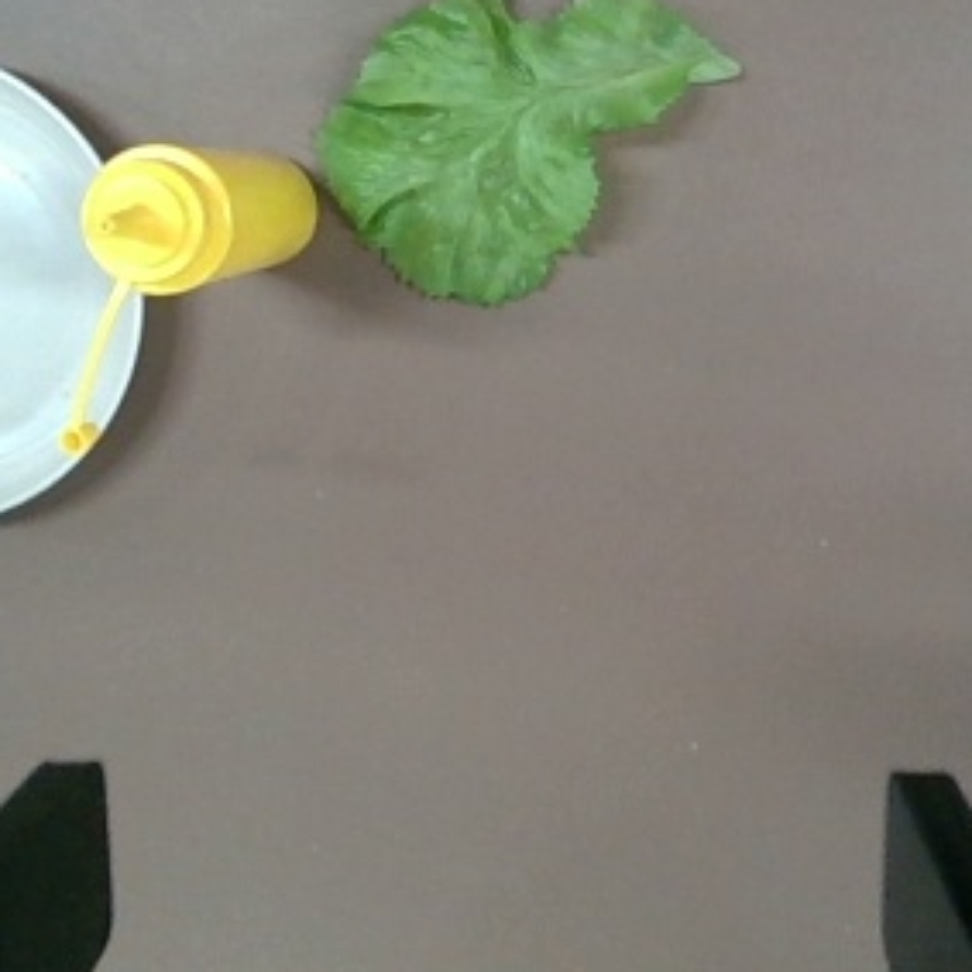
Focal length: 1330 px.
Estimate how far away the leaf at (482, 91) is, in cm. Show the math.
Actual span ≈ 10.3 cm
Endpoints: (406, 20), (597, 198)
Span in pixels = √((597 - 406)² + (198 - 20)²) = 261 px
Distance = focal length · actual span / span in pixels = 1330 · 10.3 / 261 = 52.5 cm
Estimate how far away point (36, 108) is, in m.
0.537
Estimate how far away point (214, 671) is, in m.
0.580
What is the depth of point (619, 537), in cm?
56.9
